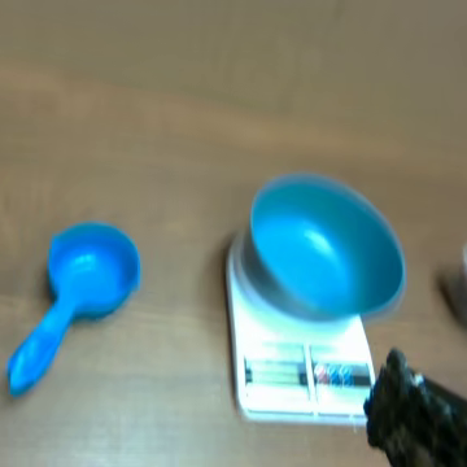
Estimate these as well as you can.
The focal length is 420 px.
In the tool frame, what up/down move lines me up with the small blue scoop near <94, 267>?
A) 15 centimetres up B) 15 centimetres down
B)
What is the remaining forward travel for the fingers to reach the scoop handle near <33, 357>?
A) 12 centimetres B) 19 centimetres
B)
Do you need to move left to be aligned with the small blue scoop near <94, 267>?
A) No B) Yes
B)
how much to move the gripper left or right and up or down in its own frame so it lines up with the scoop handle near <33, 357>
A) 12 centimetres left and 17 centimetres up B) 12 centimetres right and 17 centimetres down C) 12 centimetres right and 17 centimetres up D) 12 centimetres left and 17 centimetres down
D)
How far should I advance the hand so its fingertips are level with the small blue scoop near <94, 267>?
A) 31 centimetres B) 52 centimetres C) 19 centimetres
A)
